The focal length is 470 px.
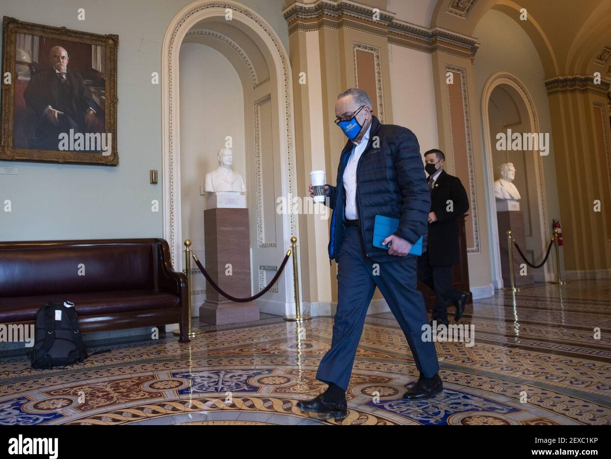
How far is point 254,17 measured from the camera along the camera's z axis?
21.4 feet

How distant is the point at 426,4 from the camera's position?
7659mm

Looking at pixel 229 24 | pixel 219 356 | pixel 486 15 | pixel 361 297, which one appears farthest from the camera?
pixel 486 15

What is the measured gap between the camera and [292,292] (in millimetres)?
6410

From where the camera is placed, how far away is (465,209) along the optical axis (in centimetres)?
440

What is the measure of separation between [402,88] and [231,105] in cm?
270

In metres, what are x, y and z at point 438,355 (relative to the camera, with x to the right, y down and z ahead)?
(1.03, 0.98, 3.69)

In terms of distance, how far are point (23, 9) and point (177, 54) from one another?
1.63m

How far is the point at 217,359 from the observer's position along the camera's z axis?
382cm

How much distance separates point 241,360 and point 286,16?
5036mm

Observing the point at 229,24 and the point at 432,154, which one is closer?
the point at 432,154

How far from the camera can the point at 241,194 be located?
622 cm

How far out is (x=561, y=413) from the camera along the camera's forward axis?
2306 millimetres

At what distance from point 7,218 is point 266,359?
122 inches

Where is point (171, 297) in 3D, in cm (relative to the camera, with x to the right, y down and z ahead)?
(-131, 67, 463)

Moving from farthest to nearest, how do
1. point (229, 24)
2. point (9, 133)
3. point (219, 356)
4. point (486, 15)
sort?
point (486, 15) > point (229, 24) > point (9, 133) > point (219, 356)

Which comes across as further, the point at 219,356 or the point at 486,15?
the point at 486,15

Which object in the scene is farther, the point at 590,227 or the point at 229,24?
the point at 590,227

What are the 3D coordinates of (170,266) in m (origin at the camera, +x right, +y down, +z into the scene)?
(-1.44, 0.39, 5.04)

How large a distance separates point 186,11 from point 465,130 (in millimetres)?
4799

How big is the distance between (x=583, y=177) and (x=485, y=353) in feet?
28.6

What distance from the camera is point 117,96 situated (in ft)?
17.7

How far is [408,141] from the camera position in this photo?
8.20 feet
